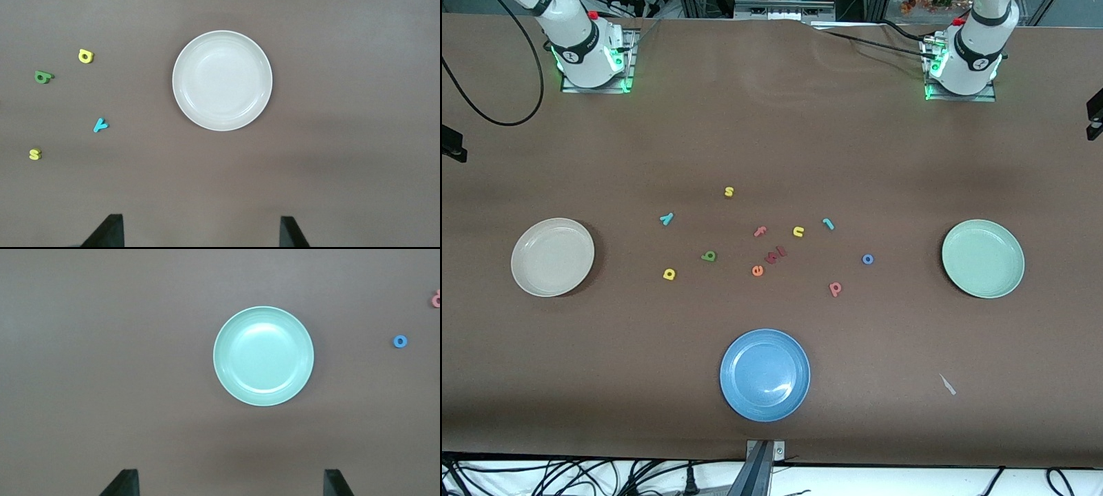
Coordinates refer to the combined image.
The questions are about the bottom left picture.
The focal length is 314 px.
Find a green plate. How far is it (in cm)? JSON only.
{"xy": [264, 356], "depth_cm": 63.3}
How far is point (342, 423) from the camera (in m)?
0.64
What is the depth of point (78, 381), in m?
0.67
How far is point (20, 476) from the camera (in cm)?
69.4
